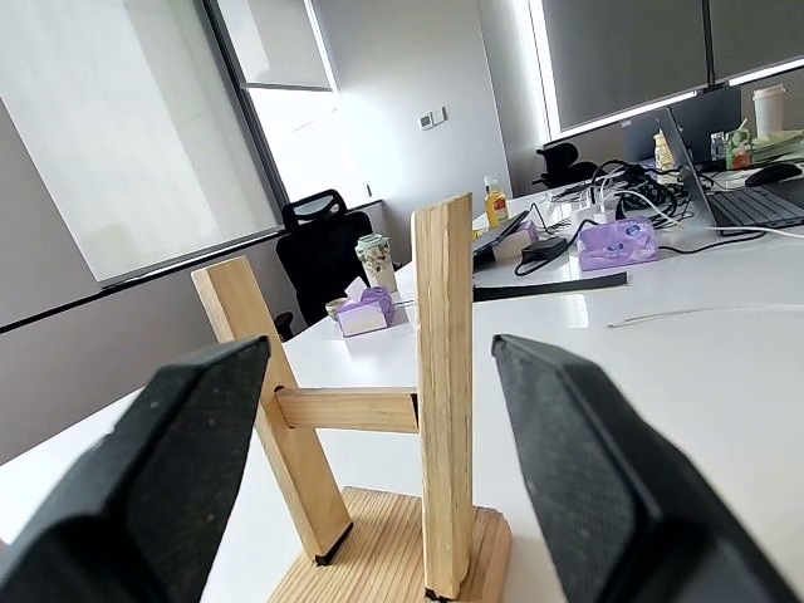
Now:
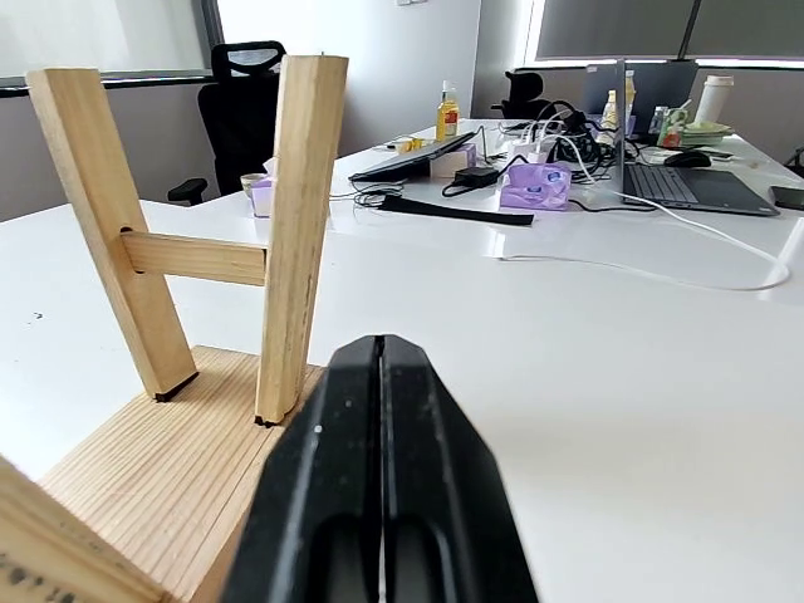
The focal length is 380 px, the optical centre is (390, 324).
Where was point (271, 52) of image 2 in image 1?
[328, 198]
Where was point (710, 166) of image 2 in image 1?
[801, 174]
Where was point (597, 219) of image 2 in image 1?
[699, 259]
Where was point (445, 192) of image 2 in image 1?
[518, 272]
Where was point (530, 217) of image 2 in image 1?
[623, 275]
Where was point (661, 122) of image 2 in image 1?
[722, 147]
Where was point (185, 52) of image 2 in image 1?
[260, 217]
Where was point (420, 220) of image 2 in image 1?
[503, 304]
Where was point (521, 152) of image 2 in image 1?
[586, 216]
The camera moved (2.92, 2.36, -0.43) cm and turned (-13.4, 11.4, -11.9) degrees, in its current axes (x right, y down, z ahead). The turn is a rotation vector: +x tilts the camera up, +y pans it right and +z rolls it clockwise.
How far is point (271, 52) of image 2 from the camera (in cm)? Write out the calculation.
Match in image 1: (328, 198)
Lens distortion: small
Corrected for the turn = (328, 198) rotated by (13.4, -11.4, 11.9) degrees = (277, 58)
Shift in x = 277 - 271 = 6 px, too small to triangulate
Depth ~ 153.5 cm
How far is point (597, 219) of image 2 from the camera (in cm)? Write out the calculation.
Match in image 1: (699, 259)
Lens distortion: small
Corrected for the turn = (699, 259) rotated by (13.4, -11.4, 11.9) degrees = (615, 232)
Shift in x = 615 - 597 = 18 px
Pixels from centre = 615 - 390 = 225 px
Depth = (focal length * move right - pixels from centre * move ahead) / shift = (380 * 2.92 - 225 * (-0.43)) / 18 = (1109.6 - (-96.75)) / 18 = 1206.35 / 18 = 67.0 cm
